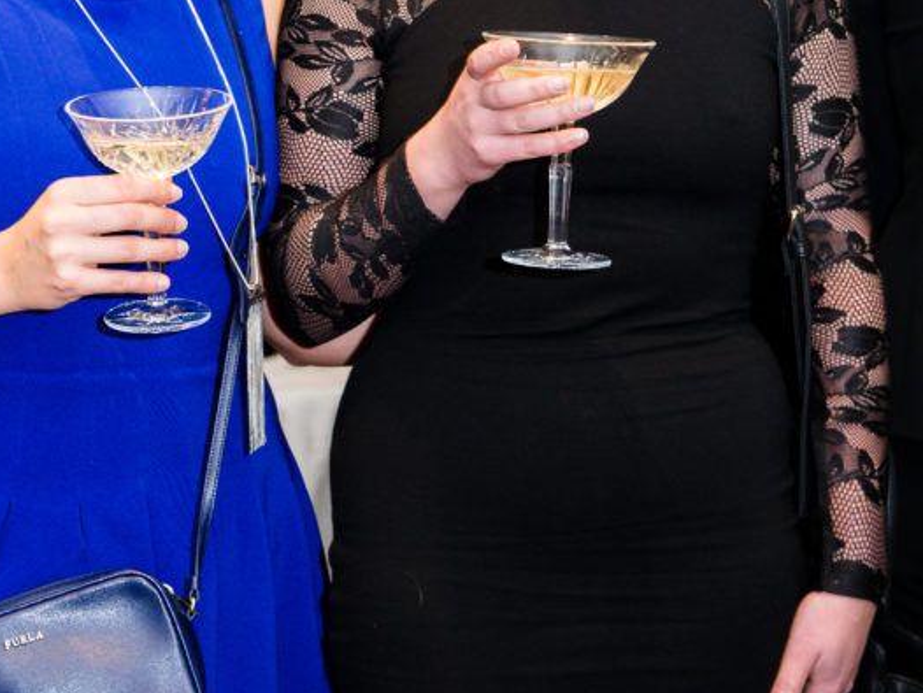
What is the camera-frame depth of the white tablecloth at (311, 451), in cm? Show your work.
Opposite edges: (343, 368), (325, 550)
True span across the view ≈ 32.3 cm
Span in pixels = sqrt((343 - 325)^2 + (550 - 368)^2) = 183 px
Focal length ≈ 1810 px
Depth = focal length * true span / span in pixels = 1810 * 32.3 / 183 = 319.5 cm
